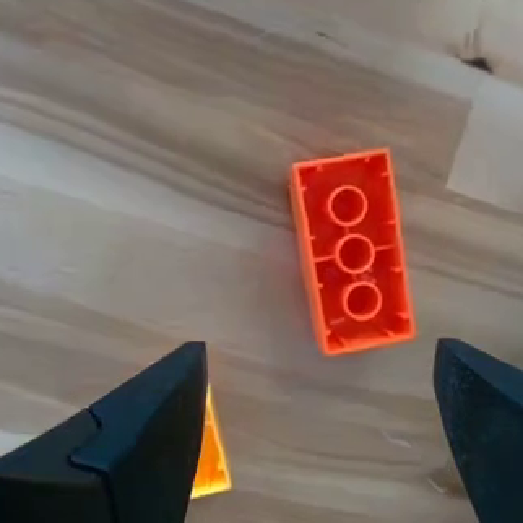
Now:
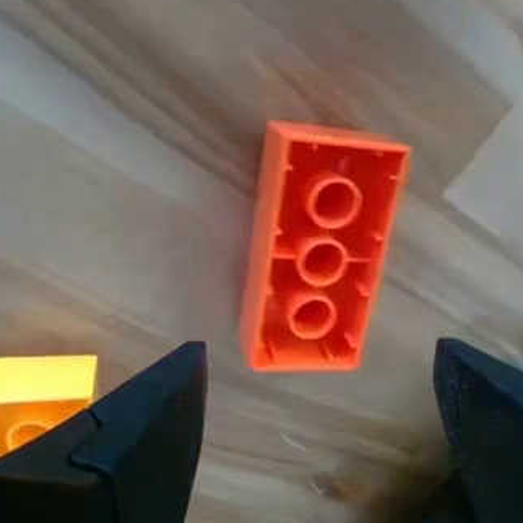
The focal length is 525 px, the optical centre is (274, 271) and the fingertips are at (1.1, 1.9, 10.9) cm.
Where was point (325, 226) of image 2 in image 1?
[345, 225]
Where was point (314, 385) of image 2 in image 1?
[392, 378]
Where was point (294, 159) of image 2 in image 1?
[306, 182]
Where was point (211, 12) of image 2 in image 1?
[229, 111]
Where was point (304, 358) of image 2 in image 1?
[368, 338]
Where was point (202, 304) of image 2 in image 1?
[281, 324]
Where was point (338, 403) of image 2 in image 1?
[424, 393]
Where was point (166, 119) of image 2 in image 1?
[221, 193]
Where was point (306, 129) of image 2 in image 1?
[310, 161]
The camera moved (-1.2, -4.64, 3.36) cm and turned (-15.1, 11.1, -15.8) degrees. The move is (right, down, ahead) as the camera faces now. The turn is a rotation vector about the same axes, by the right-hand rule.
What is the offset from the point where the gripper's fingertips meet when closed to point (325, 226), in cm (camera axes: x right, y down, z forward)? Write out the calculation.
In image 1: (345, 225)
Lens distortion: small
Without the rotation = (345, 225) rotated by (15.1, -11.1, 15.8) degrees = (275, 90)
Disparity in y = 90 − 226 = -136 px
Pixels from centre = 90 − 271 = -181 px
Depth = (focal length × move down − pixels from centre × move ahead) ÷ disparity = (525 × (-4.64) − (-181) × 3.36) ÷ (-136) = (-2436 − (-608.16)) ÷ (-136) = -1827.84 ÷ (-136) = 13.4 cm
Right of the camera = (x − centre x) × depth ÷ focal length = (325 − 274) × 13.4 ÷ 525 = 1.3 cm
Down from the camera = (y − centre y) × depth ÷ focal length = (226 − 271) × 13.4 ÷ 525 = -1.1 cm
From the fingertips = (right, down, depth) − fingertips = (1.3, -1.1, 13.4) − (1.1, 1.9, 10.9) = (0.2, -3.0, 2.5) cm
Between the fingers? no
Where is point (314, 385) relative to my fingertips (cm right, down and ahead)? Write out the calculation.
In image 1: (392, 378)
Lens distortion: small
Without the rotation = (392, 378) rotated by (15.1, -11.1, 15.8) degrees = (274, 252)
Disparity in y = 252 − 385 = -133 px
Pixels from centre = 252 − 271 = -19 px
Depth = (focal length × move down − pixels from centre × move ahead) ÷ disparity = (525 × (-4.64) − (-19) × 3.36) ÷ (-133) = (-2436 − (-63.84)) ÷ (-133) = -2372.16 ÷ (-133) = 17.8 cm
Right of the camera = (x − centre x) × depth ÷ focal length = (314 − 274) × 17.8 ÷ 525 = 1.4 cm
Down from the camera = (y − centre y) × depth ÷ focal length = (385 − 271) × 17.8 ÷ 525 = 3.9 cm
From the fingertips = (right, down, depth) − fingertips = (1.4, 3.9, 17.8) − (1.1, 1.9, 10.9) = (0.3, 2.0, 6.9) cm
Between the fingers? no
